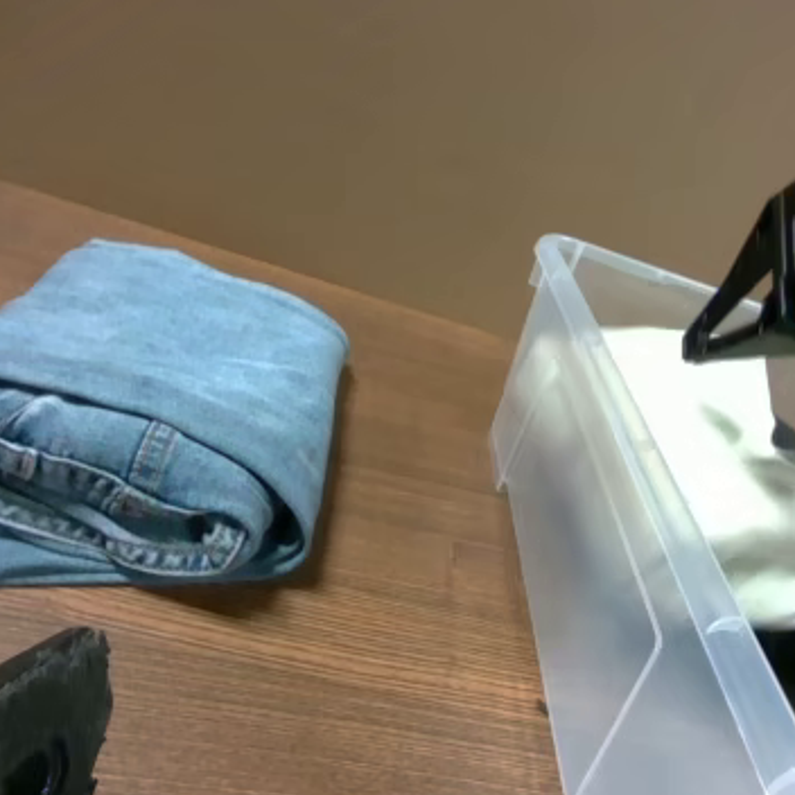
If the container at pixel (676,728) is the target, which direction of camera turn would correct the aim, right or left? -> right
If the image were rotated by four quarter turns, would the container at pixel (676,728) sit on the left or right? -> right
